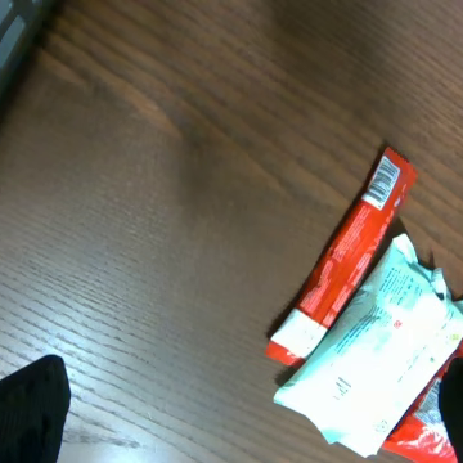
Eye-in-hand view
is the gripper right of the red snack pouch located at (332, 283)
No.
Measured only along the gripper's pointing direction, how far away from the fingertips is the red snack pouch located at (332, 283)? Tell me briefly.
Approximately 15.6cm.
